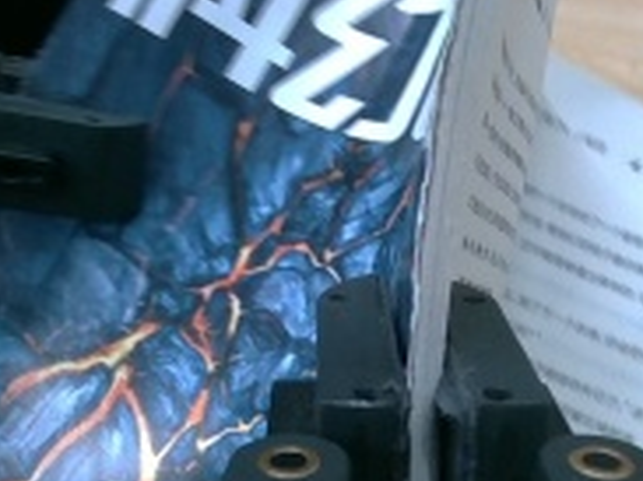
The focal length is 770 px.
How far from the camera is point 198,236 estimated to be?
0.18 metres

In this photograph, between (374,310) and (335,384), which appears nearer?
(335,384)

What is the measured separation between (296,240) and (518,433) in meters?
0.10

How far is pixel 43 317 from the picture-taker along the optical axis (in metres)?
0.18

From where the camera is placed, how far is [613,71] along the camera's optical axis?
0.30 m

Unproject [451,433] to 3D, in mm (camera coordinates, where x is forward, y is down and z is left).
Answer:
(80, 21, -14)

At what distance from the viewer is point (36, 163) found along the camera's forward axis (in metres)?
0.17

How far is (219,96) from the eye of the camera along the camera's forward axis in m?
0.19

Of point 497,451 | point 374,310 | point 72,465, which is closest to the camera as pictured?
point 497,451

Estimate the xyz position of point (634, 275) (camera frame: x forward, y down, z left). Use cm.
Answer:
(18.2, 0.9, -7.5)

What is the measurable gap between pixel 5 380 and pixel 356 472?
0.410 ft

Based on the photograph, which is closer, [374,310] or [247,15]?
[374,310]

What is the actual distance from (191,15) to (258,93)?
2.5cm

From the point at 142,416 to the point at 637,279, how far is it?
120 mm

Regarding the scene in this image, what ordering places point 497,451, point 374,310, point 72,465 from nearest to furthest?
point 497,451, point 374,310, point 72,465

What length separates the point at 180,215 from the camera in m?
0.18

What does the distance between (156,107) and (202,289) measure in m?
0.05

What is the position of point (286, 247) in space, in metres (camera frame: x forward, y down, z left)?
(0.173, 0.002, 0.008)

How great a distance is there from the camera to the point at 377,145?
177mm

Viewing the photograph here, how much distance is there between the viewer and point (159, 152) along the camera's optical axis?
0.608 feet

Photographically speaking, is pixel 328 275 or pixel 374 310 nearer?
pixel 374 310

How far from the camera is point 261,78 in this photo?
19.0 cm

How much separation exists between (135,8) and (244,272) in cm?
7.1
